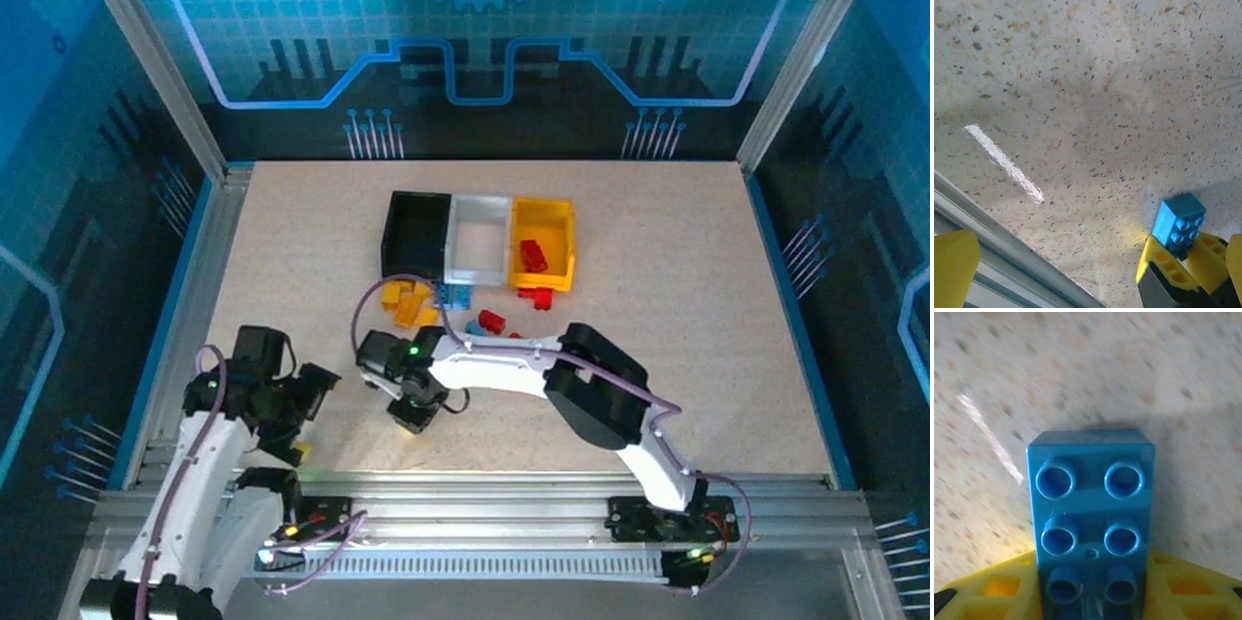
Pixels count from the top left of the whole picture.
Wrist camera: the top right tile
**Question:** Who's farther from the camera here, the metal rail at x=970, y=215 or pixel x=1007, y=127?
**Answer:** That would be the metal rail at x=970, y=215.

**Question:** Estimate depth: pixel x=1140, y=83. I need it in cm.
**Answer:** Its depth is about 14 cm.

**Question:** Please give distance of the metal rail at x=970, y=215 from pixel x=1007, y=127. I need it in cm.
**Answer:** 7 cm or so.

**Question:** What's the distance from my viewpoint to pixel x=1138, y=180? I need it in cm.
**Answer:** Maybe 19 cm.

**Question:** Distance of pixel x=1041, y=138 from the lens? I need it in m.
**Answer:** Roughly 0.15 m from the viewpoint.

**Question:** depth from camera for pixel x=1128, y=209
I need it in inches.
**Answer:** Looks like 8 in.

